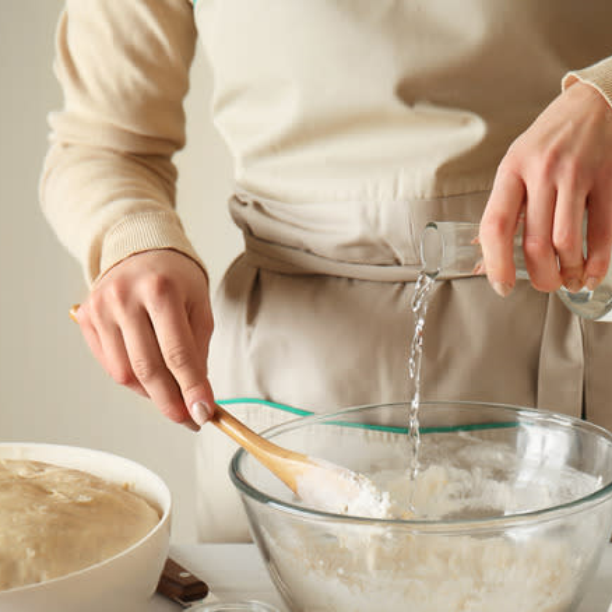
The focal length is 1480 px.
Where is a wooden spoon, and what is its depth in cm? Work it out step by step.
Pixel: (305, 470)
Opposite edges: (67, 313), (386, 517)
Apparent span = √((386 − 67)² + (517 − 313)²) = 379 px
Real span ≈ 27.7 cm
Depth = focal length × real span ÷ apparent span = 1480 × 27.7 ÷ 379 = 108.2 cm
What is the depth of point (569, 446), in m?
1.134
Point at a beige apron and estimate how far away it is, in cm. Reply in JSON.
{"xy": [465, 358], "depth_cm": 133.4}
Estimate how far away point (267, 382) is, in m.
1.383
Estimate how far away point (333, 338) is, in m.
1.351
